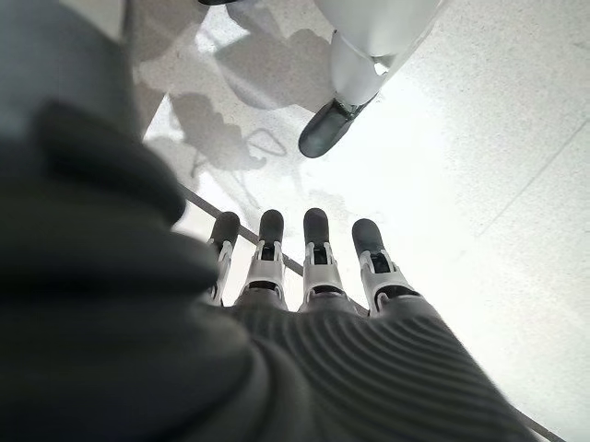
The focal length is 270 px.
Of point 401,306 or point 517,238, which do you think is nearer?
point 401,306

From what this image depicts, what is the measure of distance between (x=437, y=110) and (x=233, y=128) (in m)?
0.36

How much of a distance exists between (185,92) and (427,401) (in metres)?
0.57

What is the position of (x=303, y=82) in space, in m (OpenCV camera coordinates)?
(0.057, -0.250, 0.488)

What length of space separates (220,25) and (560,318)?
80.5cm

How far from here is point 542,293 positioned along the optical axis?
0.49 m

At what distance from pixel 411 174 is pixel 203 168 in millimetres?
389

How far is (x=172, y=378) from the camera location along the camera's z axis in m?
0.05

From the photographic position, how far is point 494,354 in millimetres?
504

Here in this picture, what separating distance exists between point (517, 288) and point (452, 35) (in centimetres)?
45.3

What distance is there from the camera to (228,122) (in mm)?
518

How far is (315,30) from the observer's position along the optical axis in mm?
468

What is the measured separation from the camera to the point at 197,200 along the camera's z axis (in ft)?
1.68

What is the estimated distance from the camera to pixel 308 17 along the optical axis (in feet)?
1.52

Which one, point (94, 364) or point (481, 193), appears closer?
point (94, 364)

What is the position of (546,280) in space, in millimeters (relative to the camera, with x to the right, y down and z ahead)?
(495, 104, 486)

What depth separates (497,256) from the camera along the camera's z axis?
1.627 feet

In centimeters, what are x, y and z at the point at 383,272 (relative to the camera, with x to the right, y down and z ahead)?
(4.2, 1.8, 10.2)

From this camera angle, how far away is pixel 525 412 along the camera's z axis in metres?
0.51

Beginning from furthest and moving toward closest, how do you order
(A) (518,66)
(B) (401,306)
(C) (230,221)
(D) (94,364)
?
(A) (518,66) → (C) (230,221) → (B) (401,306) → (D) (94,364)

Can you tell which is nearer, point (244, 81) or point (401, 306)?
point (401, 306)

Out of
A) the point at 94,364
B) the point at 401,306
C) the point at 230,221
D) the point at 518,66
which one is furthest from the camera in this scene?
the point at 518,66

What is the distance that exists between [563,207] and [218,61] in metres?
0.67
